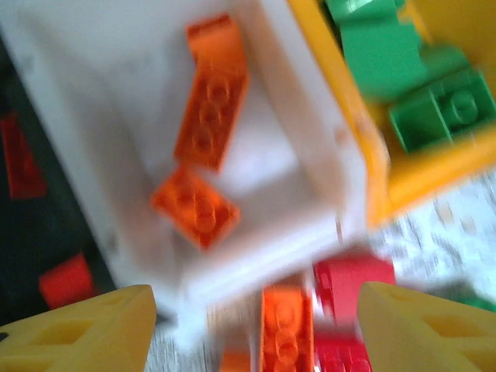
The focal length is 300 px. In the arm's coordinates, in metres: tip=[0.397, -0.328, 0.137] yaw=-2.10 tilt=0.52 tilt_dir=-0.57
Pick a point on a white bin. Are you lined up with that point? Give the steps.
White bin: pixel (287, 163)
Going straight down, the gripper lands at: (252, 258)
Error right in the image ≈ 0.026 m
Error up in the image ≈ 0.058 m
Image right, in the arm's axes = (cos(yaw), sin(yaw)) = (cos(-2.10), sin(-2.10)) = (-0.505, -0.863)
Image up, in the arm's axes = (-sin(yaw), cos(yaw)) = (0.863, -0.505)
Move = error right · image right + error up · image up = 0.026 · (-0.505, -0.863) + 0.058 · (0.863, -0.505) = (0.037, -0.052) m
Goal = tip + move = (0.397, -0.328) + (0.037, -0.052) = (0.434, -0.380) m
Distance to move = √(0.037² + (-0.052)²) = 0.064 m
Lined up (within 0.02 m)? 0.064 ≥ 0.02, so no
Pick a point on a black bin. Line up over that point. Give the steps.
Black bin: pixel (35, 233)
Going straight down, the gripper lands at: (252, 258)
Error right in the image ≈ -0.149 m
Error up in the image ≈ 0.013 m
Image right, in the arm's axes = (cos(yaw), sin(yaw)) = (cos(-2.10), sin(-2.10)) = (-0.505, -0.863)
Image up, in the arm's axes = (-sin(yaw), cos(yaw)) = (0.863, -0.505)
Move = error right · image right + error up · image up = -0.149 · (-0.505, -0.863) + 0.013 · (0.863, -0.505) = (0.086, 0.122) m
Goal = tip + move = (0.397, -0.328) + (0.086, 0.122) = (0.483, -0.206) m
Distance to move = √(0.086² + 0.122²) = 0.149 m
Lined up before the move (within 0.02 m)? 0.149 ≥ 0.02, so no
